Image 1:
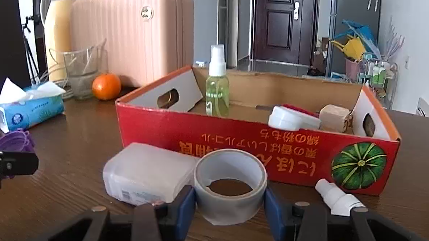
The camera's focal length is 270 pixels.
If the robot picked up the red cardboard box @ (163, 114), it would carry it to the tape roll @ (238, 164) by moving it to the right in the frame.
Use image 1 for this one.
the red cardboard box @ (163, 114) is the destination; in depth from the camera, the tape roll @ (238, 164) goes farther
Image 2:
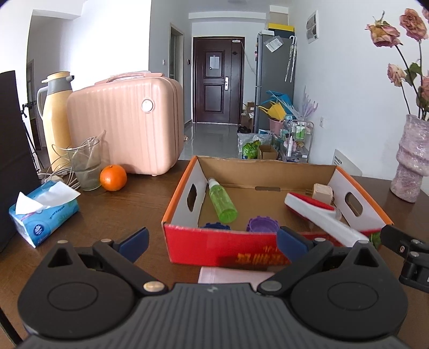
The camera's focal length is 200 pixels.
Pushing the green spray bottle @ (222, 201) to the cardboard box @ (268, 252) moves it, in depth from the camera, closer
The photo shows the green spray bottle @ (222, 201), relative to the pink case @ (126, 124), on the right.
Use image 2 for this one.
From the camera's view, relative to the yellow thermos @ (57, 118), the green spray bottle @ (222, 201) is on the right.
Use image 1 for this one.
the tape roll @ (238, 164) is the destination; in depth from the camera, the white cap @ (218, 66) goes closer
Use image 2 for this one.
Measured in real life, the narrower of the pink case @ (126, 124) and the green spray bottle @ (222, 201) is the green spray bottle.
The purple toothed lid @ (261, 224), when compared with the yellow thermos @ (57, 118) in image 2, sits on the right.
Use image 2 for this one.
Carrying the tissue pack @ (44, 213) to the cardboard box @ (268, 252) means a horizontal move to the right in the frame.
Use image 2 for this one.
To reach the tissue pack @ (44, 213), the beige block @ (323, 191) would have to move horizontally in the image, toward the left.
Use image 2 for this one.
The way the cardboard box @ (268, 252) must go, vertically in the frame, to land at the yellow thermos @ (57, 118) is up.
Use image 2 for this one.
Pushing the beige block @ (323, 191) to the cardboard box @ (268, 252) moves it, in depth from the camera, closer
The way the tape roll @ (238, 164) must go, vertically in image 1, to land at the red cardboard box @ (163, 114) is up.
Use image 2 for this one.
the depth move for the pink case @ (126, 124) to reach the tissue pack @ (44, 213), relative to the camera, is closer
